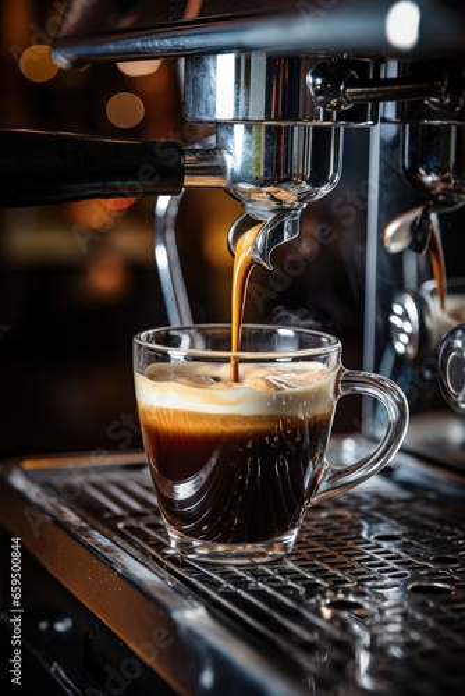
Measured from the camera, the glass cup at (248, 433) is 27 in away.
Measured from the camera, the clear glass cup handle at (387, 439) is 29 in away.
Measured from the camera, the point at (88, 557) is 28 in away.
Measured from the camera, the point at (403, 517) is 31 in away.
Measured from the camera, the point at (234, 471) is 28 in away.
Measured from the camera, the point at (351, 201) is 35 in away.
